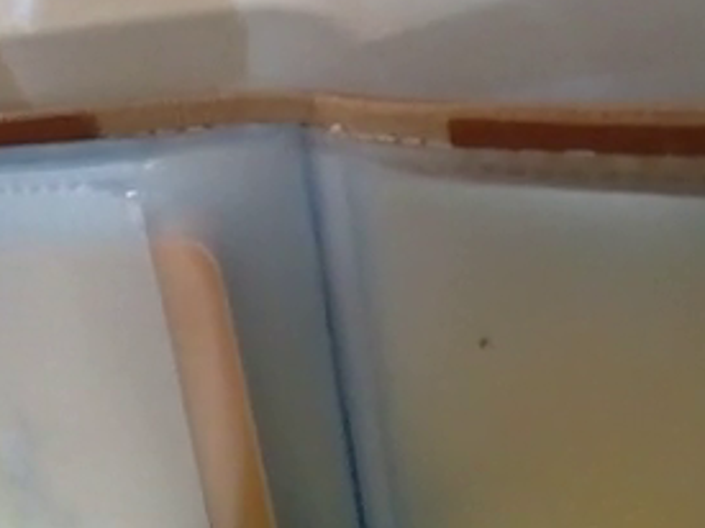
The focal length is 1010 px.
Of the pair pixel <634, 167> and pixel <85, 416>, the one farther out is pixel <85, 416>.
Pixel <696, 454> lies at roughly 0.07 m from the camera.
As the crow flies, pixel <85, 416> to pixel <608, 242> is 0.05 m.
From the lens, pixel <580, 329> is about 0.07 m away.
Looking through the camera, pixel <475, 354> is about 0.08 m away.
